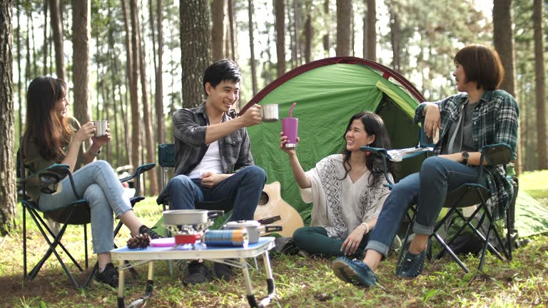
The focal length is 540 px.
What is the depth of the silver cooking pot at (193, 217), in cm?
210.9
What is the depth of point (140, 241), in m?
2.125
